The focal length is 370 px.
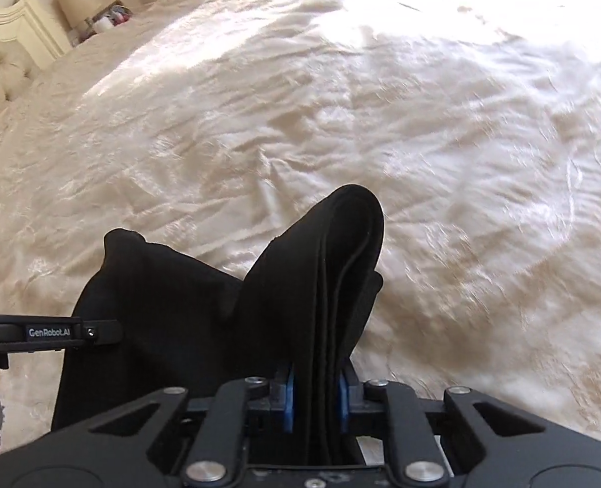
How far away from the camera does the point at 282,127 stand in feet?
1.41

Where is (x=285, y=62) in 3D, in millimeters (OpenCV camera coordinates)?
(-26, -278, 525)

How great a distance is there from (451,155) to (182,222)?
0.29 m

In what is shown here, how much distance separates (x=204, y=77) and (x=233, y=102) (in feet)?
0.50

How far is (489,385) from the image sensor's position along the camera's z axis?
205mm

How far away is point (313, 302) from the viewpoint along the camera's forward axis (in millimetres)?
134

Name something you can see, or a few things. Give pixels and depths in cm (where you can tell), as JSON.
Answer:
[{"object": "pants", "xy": [331, 286]}, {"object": "bedside lamp", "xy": [75, 6], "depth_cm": 147.6}]

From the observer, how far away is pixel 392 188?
1.061 feet

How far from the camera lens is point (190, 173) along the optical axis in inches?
17.66

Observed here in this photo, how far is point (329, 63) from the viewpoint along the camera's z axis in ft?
1.60

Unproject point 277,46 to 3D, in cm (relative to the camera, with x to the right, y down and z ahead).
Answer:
(-4.1, -33.6, 57.0)

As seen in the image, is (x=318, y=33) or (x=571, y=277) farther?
(x=318, y=33)

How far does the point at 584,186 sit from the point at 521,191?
0.06 m

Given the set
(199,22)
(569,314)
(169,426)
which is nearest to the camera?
(169,426)

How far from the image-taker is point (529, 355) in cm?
20.3

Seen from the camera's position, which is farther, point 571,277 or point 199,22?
point 199,22

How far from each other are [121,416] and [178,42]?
1006 millimetres

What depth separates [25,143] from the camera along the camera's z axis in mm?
840
